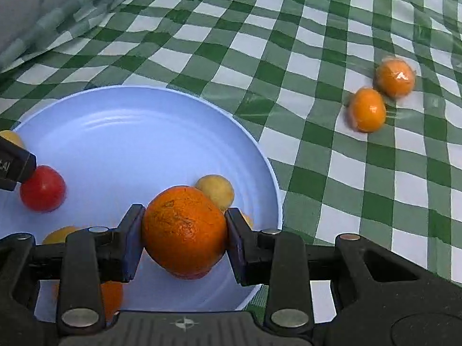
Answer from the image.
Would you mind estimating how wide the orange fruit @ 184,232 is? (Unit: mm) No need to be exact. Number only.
33
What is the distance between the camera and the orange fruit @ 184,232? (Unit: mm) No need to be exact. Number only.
120
